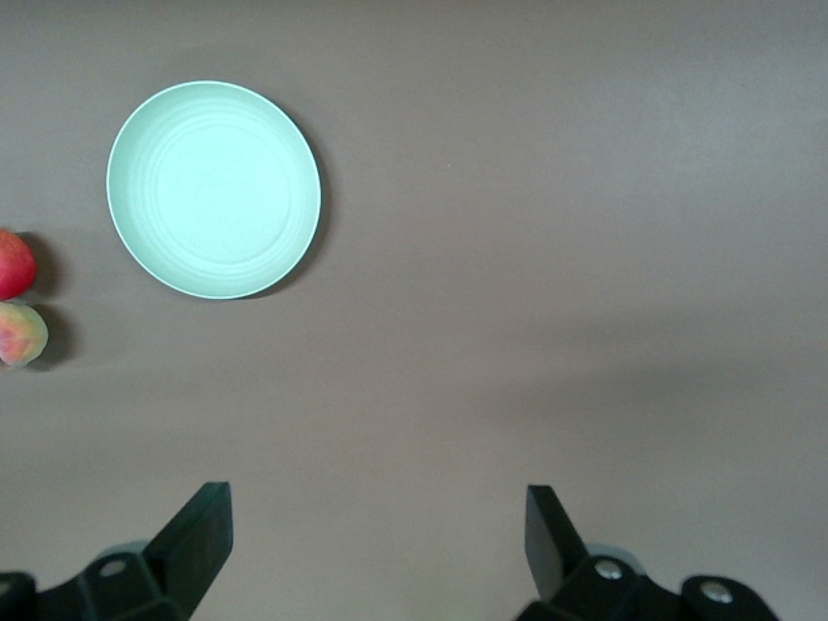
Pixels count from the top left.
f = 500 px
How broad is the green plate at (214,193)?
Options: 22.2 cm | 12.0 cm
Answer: 22.2 cm
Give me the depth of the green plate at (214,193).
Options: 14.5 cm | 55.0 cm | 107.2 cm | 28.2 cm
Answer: 55.0 cm
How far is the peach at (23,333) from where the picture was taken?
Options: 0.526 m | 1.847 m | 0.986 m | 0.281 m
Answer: 0.526 m
